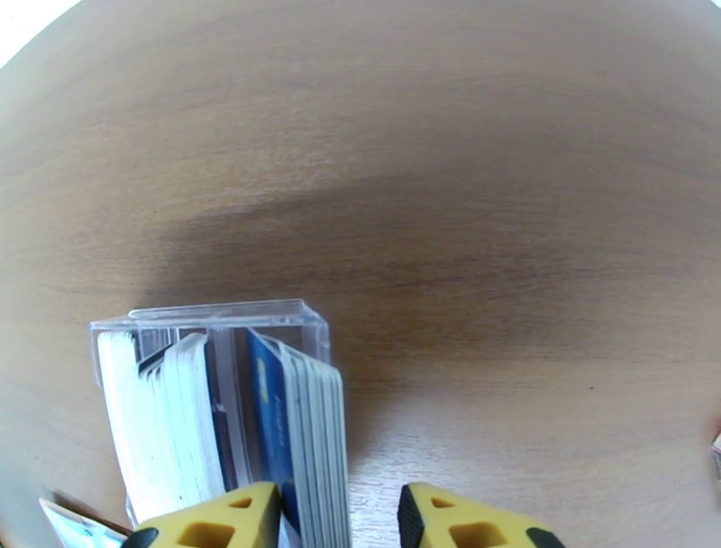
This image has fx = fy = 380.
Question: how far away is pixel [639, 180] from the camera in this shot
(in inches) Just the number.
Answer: 5.2

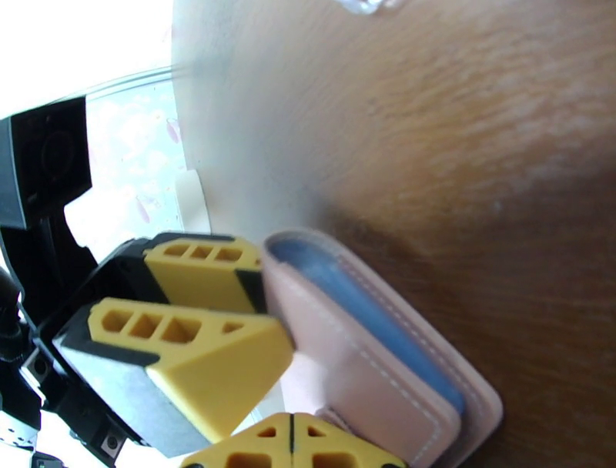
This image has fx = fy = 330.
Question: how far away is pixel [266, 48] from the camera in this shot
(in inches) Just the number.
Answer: 4.2

